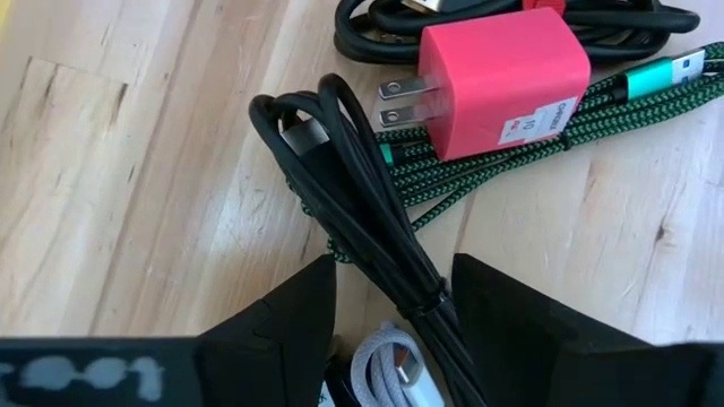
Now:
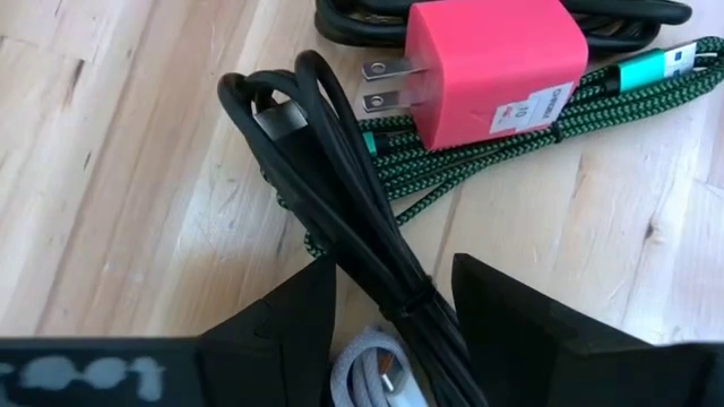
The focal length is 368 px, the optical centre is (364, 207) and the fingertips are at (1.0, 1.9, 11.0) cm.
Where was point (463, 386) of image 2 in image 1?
[474, 380]
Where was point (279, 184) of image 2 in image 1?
[304, 194]
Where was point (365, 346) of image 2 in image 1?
[382, 341]
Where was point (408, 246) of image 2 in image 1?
[423, 250]
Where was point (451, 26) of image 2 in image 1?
[461, 48]
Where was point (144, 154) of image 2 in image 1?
[180, 167]
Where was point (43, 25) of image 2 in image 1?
[91, 53]
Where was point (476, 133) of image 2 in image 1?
[486, 145]
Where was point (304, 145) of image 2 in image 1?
[326, 158]
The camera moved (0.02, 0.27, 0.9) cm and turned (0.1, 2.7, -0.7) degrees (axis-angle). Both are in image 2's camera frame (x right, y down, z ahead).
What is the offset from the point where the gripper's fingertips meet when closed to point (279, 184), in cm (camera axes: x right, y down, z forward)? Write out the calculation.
Same point in image 1: (304, 194)
Lens distortion: small
Without the rotation = (304, 194) rotated by (-0.1, -2.7, 0.7) degrees = (286, 194)
Disparity in y = 194 - 184 = 10 px
Pixels from centre = 194 - 207 = -13 px
Depth = (focal length * move down - pixels from centre * move ahead) / disparity = (368 * 0.27 - (-13) * 0.9) / 10 = (99.36 - (-11.7)) / 10 = 111.06 / 10 = 11.1 cm
Right of the camera = (x - centre x) * depth / focal length = (279 - 364) * 11.1 / 368 = -2.6 cm
Down from the camera = (y - centre y) * depth / focal length = (184 - 207) * 11.1 / 368 = -0.7 cm
Offset = (right, down, depth) - fingertips = (-2.6, -0.7, 11.1) - (1.0, 1.9, 11.0) = (-3.6, -2.6, 0.1) cm
Between the fingers? no
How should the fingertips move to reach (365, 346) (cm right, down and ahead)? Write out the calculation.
Same point in image 1: (382, 341)
Lens distortion: small
Without the rotation = (382, 341) rotated by (-0.1, -2.7, 0.7) degrees = (363, 342)
Disparity in y = 342 - 346 = -4 px, too small to triangulate
Estimated depth: about 11.8 cm
Right of the camera = (x - centre x) * depth / focal length = (365 - 364) * 11.8 / 368 = 0.0 cm
Down from the camera = (y - centre y) * depth / focal length = (346 - 207) * 11.8 / 368 = 4.5 cm
Offset = (right, down, depth) - fingertips = (0.0, 4.5, 11.8) - (1.0, 1.9, 11.0) = (-1.0, 2.6, 0.8) cm
Between the fingers? no
